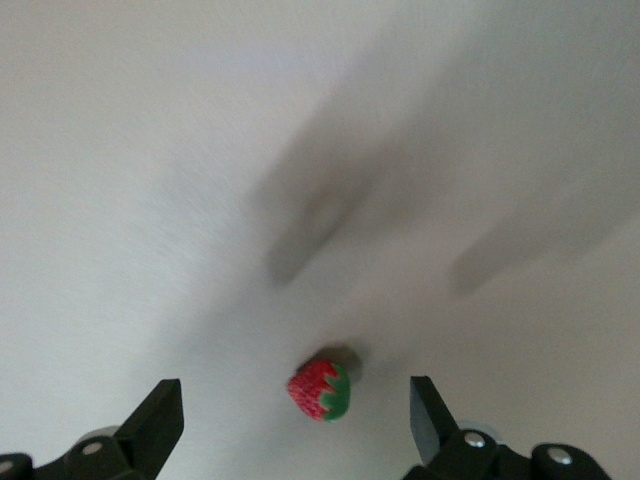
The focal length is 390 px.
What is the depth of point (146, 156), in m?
0.174
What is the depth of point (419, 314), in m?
0.198
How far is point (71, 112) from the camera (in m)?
0.168
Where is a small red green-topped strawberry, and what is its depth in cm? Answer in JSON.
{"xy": [318, 389], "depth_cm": 19.9}
